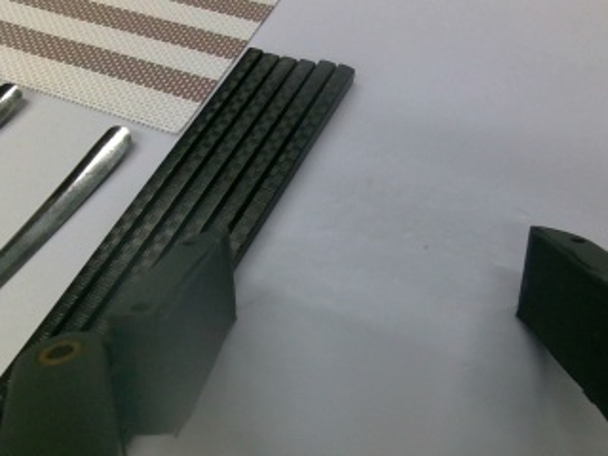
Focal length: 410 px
the chopsticks at <253, 143> z-depth (cm) ... 12.7
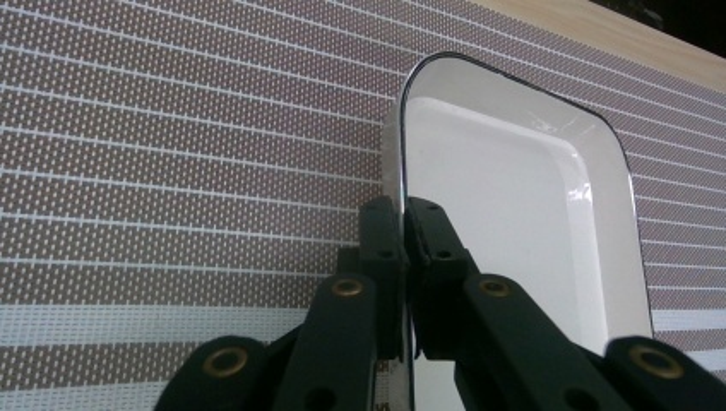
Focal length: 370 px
the plate at <514, 213> z-depth (cm) ... 18.7
